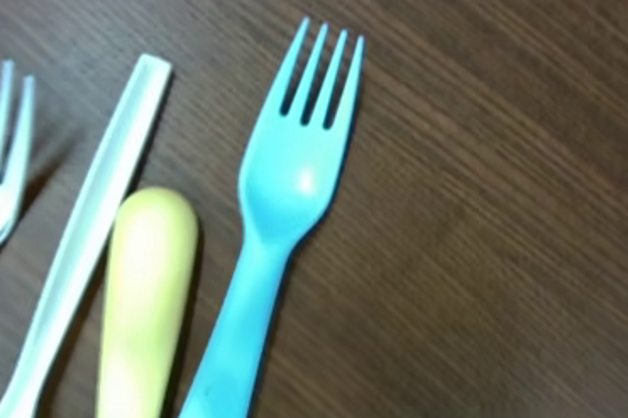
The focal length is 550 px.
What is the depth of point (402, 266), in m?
0.15
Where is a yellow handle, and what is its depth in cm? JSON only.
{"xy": [136, 363], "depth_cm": 14.5}
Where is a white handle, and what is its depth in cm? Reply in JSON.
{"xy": [87, 263], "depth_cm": 14.8}
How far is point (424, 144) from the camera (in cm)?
15.4
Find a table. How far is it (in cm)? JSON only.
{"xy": [569, 175], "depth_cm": 15.6}
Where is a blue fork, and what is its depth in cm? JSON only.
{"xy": [247, 295], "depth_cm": 14.5}
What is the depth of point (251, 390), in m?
0.15
